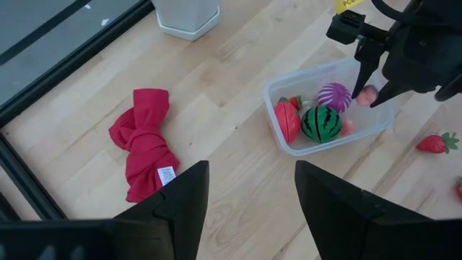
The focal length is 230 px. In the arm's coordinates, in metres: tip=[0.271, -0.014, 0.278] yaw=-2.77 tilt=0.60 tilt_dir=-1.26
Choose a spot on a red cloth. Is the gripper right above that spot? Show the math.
Red cloth: at (144, 147)
Going straight down, the gripper lands at: (233, 187)
Error right in the picture ≈ -0.135 m
Error up in the picture ≈ 0.058 m
Picture right, in the arm's axes = (cos(yaw), sin(yaw)) = (cos(-2.77), sin(-2.77)) = (-0.932, -0.363)
Picture up, in the arm's axes = (-sin(yaw), cos(yaw)) = (0.363, -0.932)
Move = error right * picture right + error up * picture up = -0.135 * (-0.932, -0.363) + 0.058 * (0.363, -0.932) = (0.147, -0.005) m
Goal = tip + move = (0.271, -0.014) + (0.147, -0.005) = (0.418, -0.019) m
Distance to move = sqrt(0.147^2 + (-0.005)^2) = 0.147 m
Lined up (within 0.02 m)? 0.147 >= 0.02, so no
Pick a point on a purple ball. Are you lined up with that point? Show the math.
Purple ball: at (333, 95)
Going straight down, the gripper lands at: (233, 187)
Error right in the picture ≈ 0.165 m
Error up in the picture ≈ 0.146 m
Picture right, in the arm's axes = (cos(yaw), sin(yaw)) = (cos(-2.77), sin(-2.77)) = (-0.932, -0.363)
Picture up, in the arm's axes = (-sin(yaw), cos(yaw)) = (0.363, -0.932)
Move = error right * picture right + error up * picture up = 0.165 * (-0.932, -0.363) + 0.146 * (0.363, -0.932) = (-0.101, -0.196) m
Goal = tip + move = (0.271, -0.014) + (-0.101, -0.196) = (0.170, -0.210) m
Distance to move = sqrt((-0.101)^2 + (-0.196)^2) = 0.220 m
Lined up (within 0.02 m)? 0.220 >= 0.02, so no
